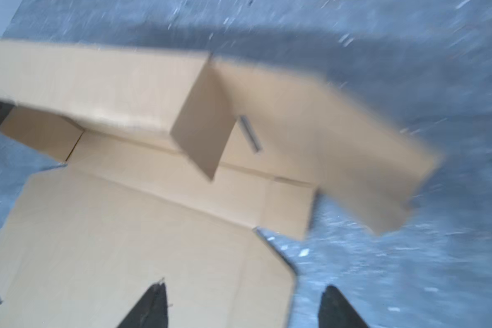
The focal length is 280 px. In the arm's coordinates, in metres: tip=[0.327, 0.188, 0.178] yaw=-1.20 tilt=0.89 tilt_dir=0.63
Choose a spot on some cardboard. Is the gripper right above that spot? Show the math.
Cardboard: pixel (237, 171)
Where the gripper would land: (305, 276)
Offset right in the image ~ -0.063 m
Offset up in the image ~ 0.092 m
Image right, in the arm's axes = (cos(yaw), sin(yaw)) = (cos(-1.20), sin(-1.20)) = (0.362, -0.932)
Image up, in the arm's axes = (-sin(yaw), cos(yaw)) = (0.932, 0.362)
Move = offset right * image right + offset up * image up = -0.063 * (0.362, -0.932) + 0.092 * (0.932, 0.362) = (0.063, 0.092) m
Goal = tip + move = (0.327, 0.188) + (0.063, 0.092) = (0.390, 0.280) m
Length of the move = sqrt(0.063**2 + 0.092**2) = 0.112 m
Lined up (within 0.02 m)? 0.112 >= 0.02, so no
